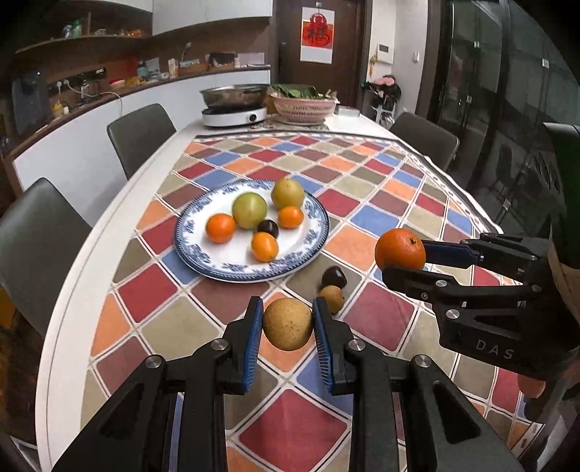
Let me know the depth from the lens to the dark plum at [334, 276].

The camera sees the dark plum at [334, 276] at a depth of 9.1 in.

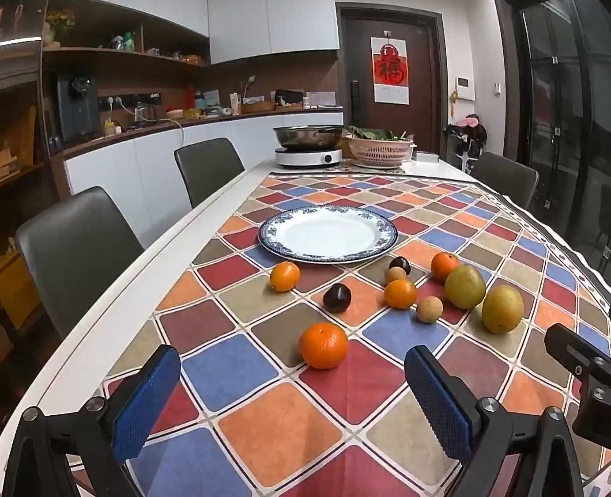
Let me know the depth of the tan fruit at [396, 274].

The camera sees the tan fruit at [396, 274] at a depth of 11.5 in.

